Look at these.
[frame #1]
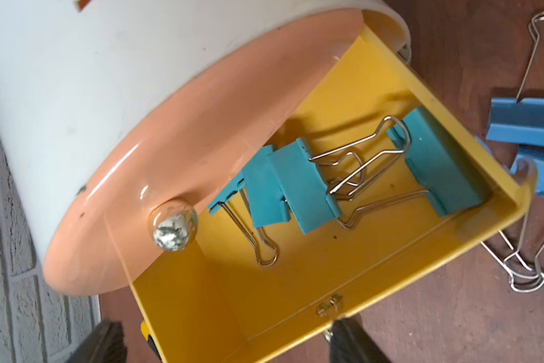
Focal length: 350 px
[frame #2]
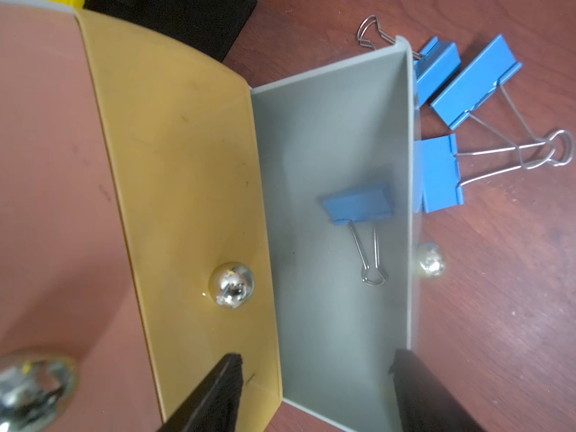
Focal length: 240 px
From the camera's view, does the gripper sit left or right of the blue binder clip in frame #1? left
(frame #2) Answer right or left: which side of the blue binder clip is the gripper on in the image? left
